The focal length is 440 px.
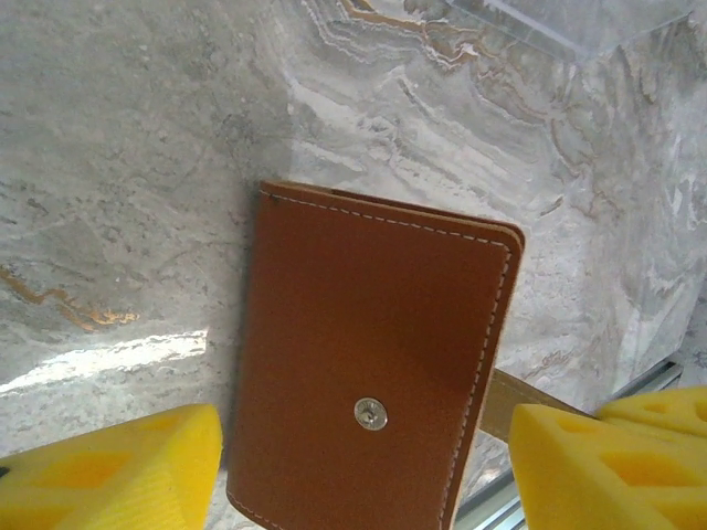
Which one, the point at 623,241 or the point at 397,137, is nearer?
the point at 397,137

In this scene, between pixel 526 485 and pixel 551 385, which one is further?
pixel 551 385

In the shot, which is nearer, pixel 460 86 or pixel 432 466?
pixel 432 466

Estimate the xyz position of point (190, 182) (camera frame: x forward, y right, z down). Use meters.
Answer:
(0.116, -0.045, -0.022)

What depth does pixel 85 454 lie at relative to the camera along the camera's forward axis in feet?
0.229

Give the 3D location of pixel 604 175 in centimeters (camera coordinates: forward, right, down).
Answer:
(28.1, 16.1, -5.9)

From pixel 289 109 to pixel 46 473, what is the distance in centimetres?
10.4

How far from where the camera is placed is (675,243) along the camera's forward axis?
1.431 feet

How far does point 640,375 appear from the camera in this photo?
0.512 meters

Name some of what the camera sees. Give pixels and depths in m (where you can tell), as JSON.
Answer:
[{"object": "clear plastic rack", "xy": [565, 22]}, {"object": "card holder", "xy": [376, 342], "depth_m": 0.112}]

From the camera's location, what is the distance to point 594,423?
0.078m

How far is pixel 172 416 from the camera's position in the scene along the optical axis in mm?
82

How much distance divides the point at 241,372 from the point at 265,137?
7.2 cm

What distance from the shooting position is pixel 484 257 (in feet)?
0.322

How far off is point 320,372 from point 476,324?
0.046 m

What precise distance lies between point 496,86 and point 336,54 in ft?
0.280

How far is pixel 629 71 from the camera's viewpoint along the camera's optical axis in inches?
10.31

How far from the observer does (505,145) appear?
0.202 m
